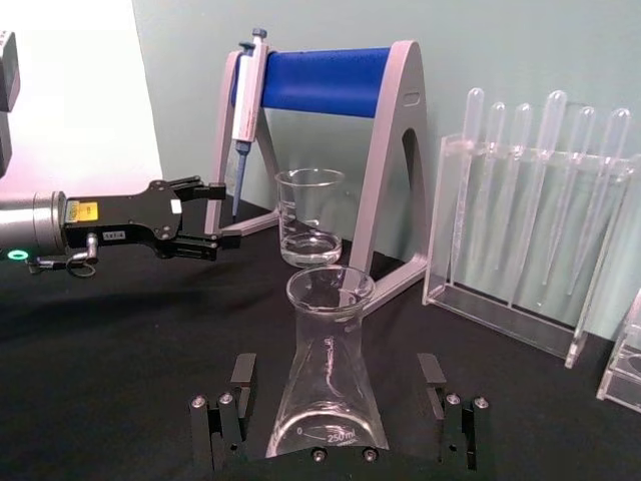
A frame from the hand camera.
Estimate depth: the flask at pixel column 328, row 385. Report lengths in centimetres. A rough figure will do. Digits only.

20

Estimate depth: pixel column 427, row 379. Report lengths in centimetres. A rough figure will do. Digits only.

15

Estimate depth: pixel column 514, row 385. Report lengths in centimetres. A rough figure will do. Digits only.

33

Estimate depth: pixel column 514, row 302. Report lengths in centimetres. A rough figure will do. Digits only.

45

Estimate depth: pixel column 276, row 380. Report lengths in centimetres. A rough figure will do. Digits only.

34

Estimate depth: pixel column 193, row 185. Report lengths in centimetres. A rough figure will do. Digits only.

41

